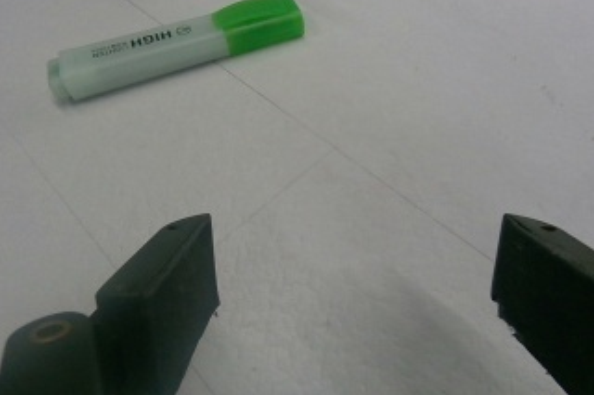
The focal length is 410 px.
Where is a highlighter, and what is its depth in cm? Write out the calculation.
Pixel: (116, 63)
Opposite edges: (168, 25), (181, 69)
Apparent size = sqrt((181 - 168)**2 + (69 - 25)**2) = 46 px
Real size ~ 2.2 cm
Distance = focal length * real size / apparent size = 410 * 2.2 / 46 = 19.6 cm
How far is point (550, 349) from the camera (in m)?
0.079
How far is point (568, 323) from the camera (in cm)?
7.4
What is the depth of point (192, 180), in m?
0.163
